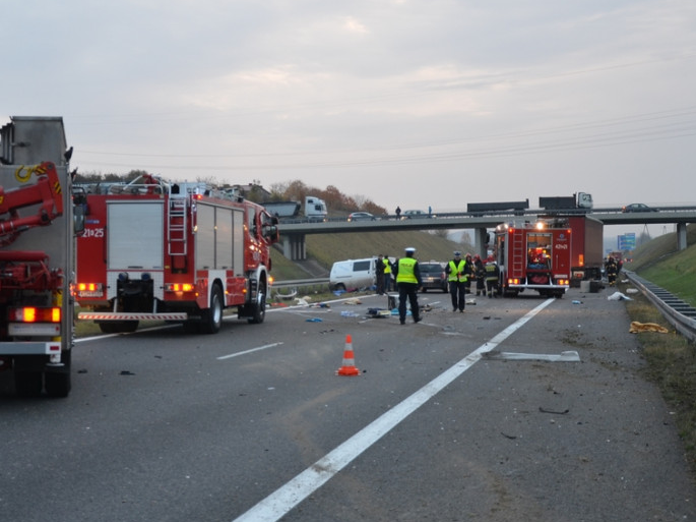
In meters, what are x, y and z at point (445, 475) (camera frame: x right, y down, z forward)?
(0.74, 1.63, 7.37)

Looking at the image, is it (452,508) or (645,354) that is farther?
(645,354)

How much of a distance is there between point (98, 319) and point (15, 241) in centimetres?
917

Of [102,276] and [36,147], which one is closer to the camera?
[36,147]

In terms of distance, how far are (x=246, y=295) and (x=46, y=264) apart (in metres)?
13.1

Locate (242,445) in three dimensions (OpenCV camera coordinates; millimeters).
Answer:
(-923, 1606, 8352)

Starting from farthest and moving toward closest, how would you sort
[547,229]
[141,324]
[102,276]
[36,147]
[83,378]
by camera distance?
[547,229] > [141,324] > [102,276] > [83,378] > [36,147]

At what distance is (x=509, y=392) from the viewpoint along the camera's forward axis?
11.9 m

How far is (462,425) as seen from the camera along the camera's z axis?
949 centimetres

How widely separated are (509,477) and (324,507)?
5.58ft

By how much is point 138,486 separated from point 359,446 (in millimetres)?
2249

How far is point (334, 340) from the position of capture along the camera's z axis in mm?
19013

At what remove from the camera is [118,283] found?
19482 millimetres

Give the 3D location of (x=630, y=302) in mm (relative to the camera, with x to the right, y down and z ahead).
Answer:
(10107, 1496, 35250)

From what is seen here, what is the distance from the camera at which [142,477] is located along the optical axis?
7.09m

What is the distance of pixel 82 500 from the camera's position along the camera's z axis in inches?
252

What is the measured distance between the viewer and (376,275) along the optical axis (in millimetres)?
44215

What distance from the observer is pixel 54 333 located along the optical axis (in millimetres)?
10128

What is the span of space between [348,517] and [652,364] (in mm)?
9881

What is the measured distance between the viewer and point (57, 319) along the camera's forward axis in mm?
10138

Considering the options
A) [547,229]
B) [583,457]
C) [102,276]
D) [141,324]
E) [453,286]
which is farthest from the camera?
[547,229]

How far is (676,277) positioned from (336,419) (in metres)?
51.7

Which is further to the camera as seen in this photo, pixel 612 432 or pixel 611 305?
pixel 611 305
